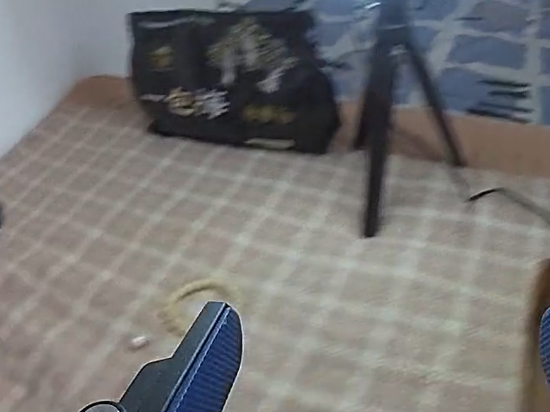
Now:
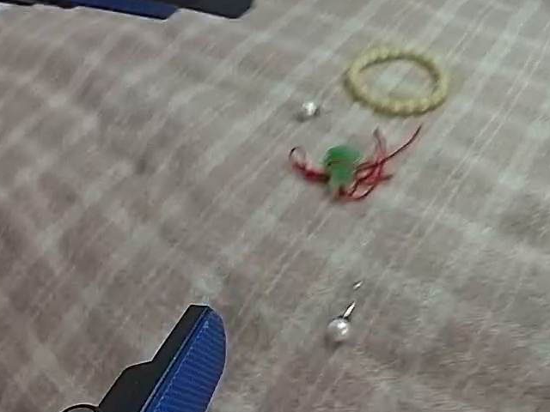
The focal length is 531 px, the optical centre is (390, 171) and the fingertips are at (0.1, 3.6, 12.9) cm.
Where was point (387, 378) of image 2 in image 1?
out of view
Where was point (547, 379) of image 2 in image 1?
out of view
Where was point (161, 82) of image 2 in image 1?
[37, 319]
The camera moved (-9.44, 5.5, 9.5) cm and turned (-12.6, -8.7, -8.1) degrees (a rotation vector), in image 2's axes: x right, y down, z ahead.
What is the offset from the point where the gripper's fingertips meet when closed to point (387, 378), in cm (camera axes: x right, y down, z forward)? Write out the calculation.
In image 1: out of view, so can't triangulate
Depth ~ 18.8 cm
Right of the camera ~ -0.1 cm
Down from the camera ~ 7.8 cm
Offset = (right, down, depth) - fingertips = (-0.1, 7.8, 18.8) - (0.1, 3.6, 12.9) = (-0.2, 4.2, 5.9) cm
Would the fingertips close on that exact spot? no
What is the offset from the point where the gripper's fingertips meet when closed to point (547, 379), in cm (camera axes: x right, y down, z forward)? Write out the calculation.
In image 1: out of view, so can't triangulate
Depth ~ 18.6 cm
Right of the camera ~ 6.0 cm
Down from the camera ~ 8.0 cm
Offset = (right, down, depth) - fingertips = (6.0, 8.0, 18.6) - (0.1, 3.6, 12.9) = (5.9, 4.4, 5.7) cm
Would the fingertips close on that exact spot? no
